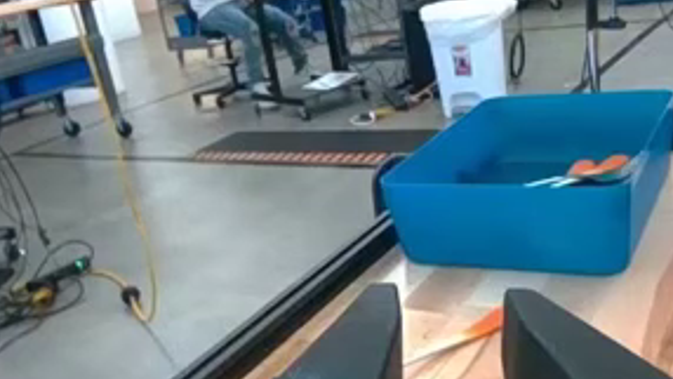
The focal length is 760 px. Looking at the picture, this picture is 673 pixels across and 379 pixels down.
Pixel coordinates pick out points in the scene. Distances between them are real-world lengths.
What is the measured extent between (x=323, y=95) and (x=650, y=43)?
2080mm

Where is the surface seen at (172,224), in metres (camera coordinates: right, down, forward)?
(-0.721, 0.157, 3.444)

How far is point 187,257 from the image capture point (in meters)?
3.060

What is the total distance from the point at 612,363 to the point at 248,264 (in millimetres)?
2852

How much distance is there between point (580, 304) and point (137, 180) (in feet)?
12.949

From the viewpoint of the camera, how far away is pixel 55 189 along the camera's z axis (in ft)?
14.027

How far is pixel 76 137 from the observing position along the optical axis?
5343mm

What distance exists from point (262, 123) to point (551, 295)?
4.447 meters

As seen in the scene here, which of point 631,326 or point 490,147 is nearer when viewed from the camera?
point 631,326

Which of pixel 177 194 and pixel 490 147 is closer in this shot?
pixel 490 147

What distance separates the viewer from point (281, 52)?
5.369 metres

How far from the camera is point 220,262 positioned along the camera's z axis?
2972mm

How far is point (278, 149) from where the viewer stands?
4.290m

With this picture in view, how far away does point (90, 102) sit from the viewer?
574.2 cm

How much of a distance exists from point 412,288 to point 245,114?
4.788 metres

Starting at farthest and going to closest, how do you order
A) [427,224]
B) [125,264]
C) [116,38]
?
1. [116,38]
2. [125,264]
3. [427,224]

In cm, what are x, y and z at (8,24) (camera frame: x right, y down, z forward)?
(-213.6, -107.7, 509.5)

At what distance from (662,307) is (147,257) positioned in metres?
2.851

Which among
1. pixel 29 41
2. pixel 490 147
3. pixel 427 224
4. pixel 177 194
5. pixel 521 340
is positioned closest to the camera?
pixel 521 340

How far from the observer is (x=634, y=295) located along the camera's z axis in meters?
0.480

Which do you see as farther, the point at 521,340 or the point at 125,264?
the point at 125,264

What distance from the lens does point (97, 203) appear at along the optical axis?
12.883 ft

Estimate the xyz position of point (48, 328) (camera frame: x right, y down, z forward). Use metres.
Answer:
(-0.995, 0.482, 2.705)
